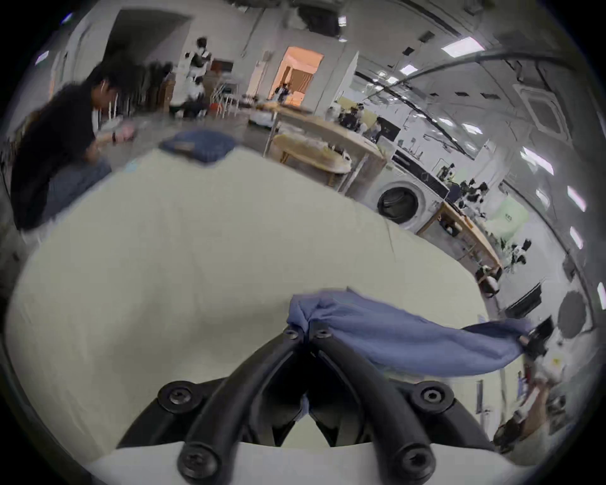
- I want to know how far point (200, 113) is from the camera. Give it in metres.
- approx. 2.256m
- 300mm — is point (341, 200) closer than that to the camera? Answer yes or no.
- no
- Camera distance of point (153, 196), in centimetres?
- approx. 33.8cm
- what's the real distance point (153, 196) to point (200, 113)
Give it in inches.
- approx. 126.2in
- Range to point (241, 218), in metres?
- approx. 0.421m
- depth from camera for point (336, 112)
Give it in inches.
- approx. 80.2in
